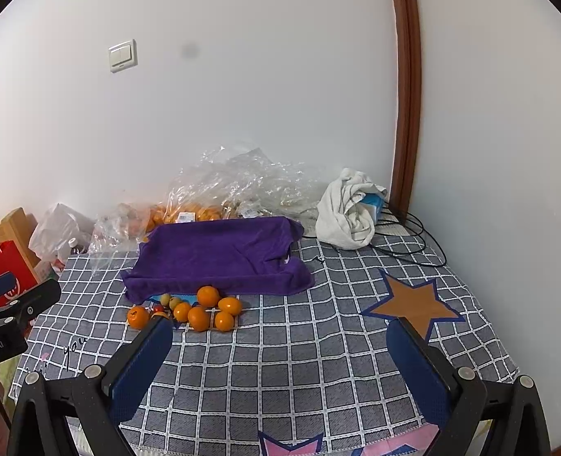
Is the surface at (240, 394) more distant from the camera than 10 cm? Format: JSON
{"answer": true}
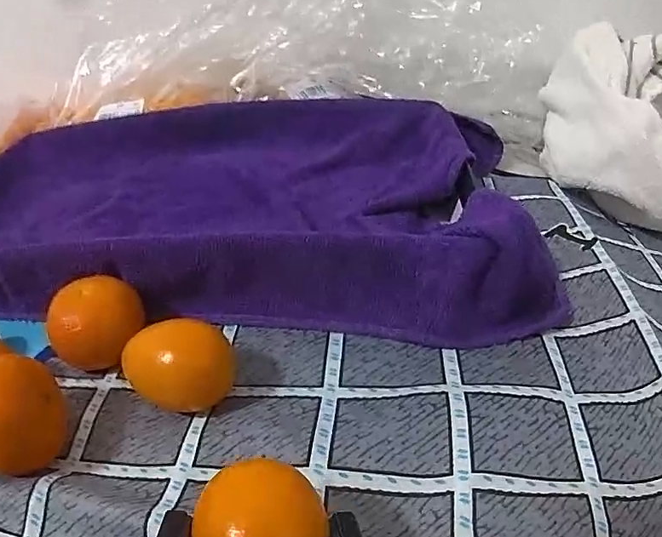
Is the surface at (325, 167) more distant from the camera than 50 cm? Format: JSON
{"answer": false}
